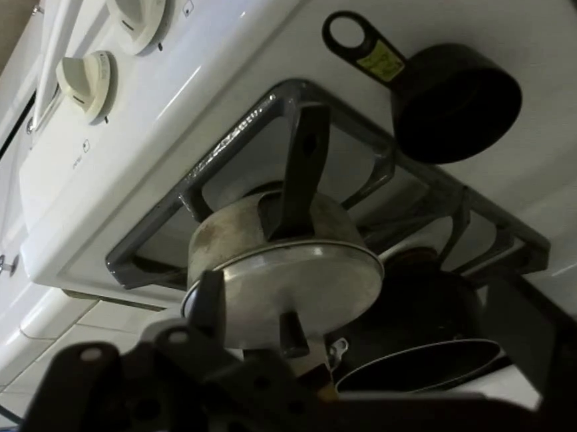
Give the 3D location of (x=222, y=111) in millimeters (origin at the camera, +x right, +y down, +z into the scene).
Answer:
(-45, -71, 332)

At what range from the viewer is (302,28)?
29.5 centimetres

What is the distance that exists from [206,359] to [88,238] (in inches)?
13.28

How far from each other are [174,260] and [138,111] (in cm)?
16.1

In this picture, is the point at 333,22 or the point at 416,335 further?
the point at 416,335

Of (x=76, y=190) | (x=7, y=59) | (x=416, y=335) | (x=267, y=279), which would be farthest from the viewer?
(x=7, y=59)

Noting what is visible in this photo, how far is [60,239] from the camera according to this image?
403 millimetres

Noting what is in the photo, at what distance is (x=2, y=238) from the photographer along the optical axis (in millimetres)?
656

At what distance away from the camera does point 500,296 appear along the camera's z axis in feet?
0.50

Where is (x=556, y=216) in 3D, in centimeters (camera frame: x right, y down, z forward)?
(29.6, 0.1, 55.6)

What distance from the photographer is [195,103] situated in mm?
317

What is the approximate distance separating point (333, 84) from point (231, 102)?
0.229ft

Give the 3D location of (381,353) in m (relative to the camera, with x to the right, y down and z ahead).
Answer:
(0.089, 0.134, 0.476)

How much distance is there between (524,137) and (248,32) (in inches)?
10.58

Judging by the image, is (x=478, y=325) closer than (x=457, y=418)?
No

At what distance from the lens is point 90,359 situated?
10.2 cm

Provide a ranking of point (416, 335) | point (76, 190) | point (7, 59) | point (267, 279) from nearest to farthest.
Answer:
point (267, 279)
point (76, 190)
point (416, 335)
point (7, 59)

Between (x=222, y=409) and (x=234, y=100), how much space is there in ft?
0.87

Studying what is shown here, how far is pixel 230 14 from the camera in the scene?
28.5 cm

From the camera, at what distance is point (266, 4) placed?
275 mm

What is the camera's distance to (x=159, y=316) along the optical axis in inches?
21.40

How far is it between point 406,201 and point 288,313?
0.523 feet

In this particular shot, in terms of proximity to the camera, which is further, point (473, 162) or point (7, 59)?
point (7, 59)
